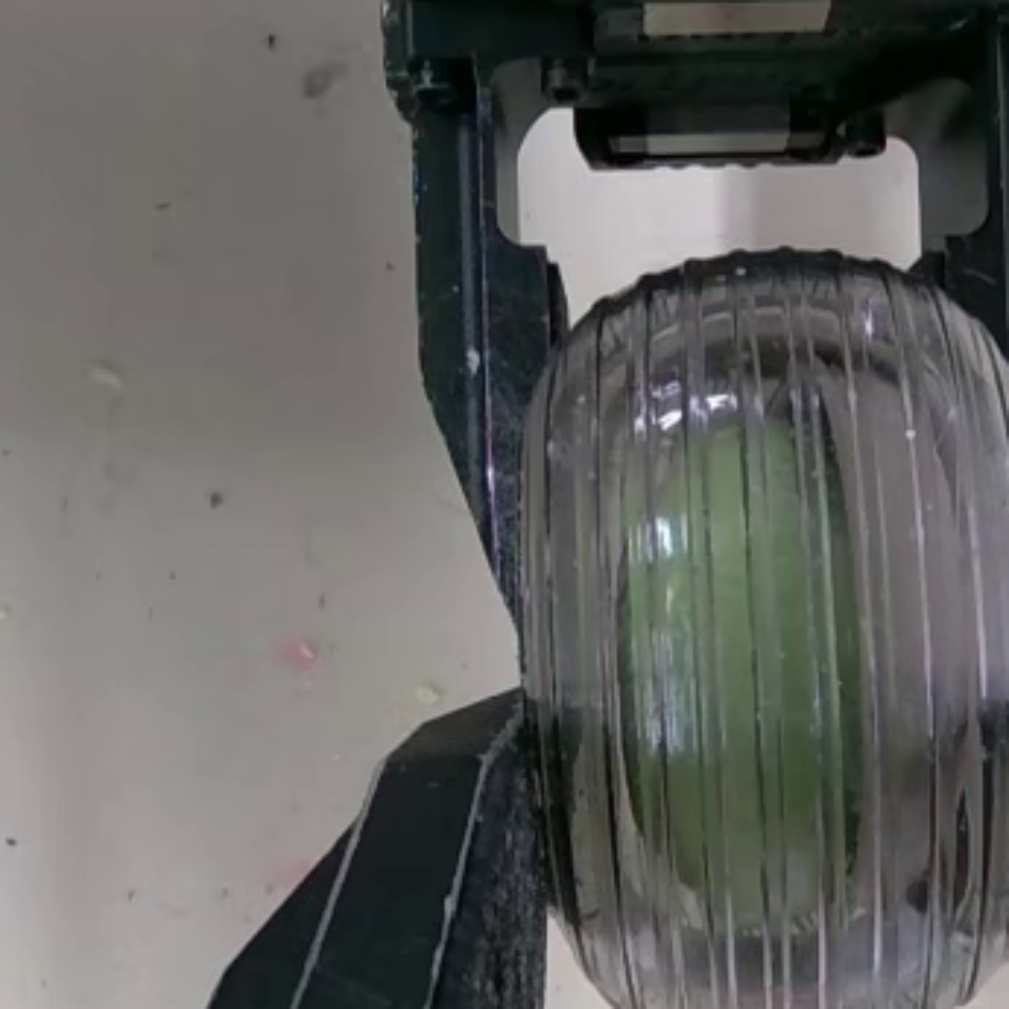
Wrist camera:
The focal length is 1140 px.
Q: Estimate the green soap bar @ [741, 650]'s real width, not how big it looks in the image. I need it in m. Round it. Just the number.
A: 0.02
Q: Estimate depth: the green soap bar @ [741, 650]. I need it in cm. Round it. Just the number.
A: 8
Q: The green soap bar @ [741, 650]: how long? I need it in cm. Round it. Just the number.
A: 4
